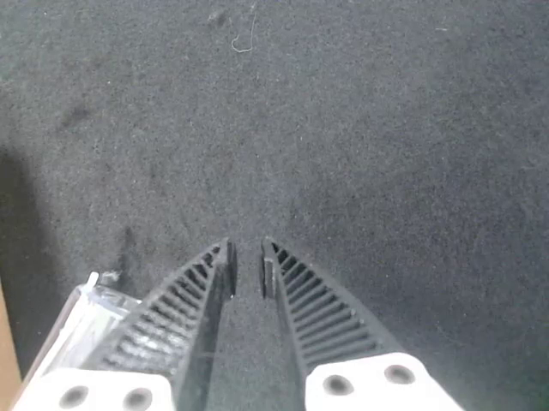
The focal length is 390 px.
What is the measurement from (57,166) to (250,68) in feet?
0.36

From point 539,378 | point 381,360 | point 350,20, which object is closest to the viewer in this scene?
point 381,360

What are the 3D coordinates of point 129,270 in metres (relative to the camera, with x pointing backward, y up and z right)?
(-0.181, -0.032, -0.065)

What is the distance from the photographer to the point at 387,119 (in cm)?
17.2

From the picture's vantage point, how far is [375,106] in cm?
17.4

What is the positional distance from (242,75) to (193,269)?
113 millimetres

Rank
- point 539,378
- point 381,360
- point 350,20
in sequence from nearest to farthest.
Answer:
point 381,360 < point 539,378 < point 350,20

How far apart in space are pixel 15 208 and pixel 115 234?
0.06 metres

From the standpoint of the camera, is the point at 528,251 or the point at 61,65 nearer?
the point at 528,251

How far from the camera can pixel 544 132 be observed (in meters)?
0.16

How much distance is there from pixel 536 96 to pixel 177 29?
171mm

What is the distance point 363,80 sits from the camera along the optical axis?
0.584 ft

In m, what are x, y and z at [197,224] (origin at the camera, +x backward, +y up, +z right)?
(-0.179, -0.011, -0.033)

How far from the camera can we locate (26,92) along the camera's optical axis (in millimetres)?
215

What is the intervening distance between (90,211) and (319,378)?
15.5cm

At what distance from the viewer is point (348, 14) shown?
186 millimetres

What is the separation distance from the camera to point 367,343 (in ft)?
0.28

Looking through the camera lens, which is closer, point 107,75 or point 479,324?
point 479,324

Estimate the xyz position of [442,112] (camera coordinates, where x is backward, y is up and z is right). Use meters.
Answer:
(-0.168, 0.038, 0.074)

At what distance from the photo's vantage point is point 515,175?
0.514ft

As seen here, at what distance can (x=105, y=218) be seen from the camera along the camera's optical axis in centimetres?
18.9

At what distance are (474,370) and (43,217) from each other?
0.20 metres

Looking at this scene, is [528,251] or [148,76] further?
[148,76]
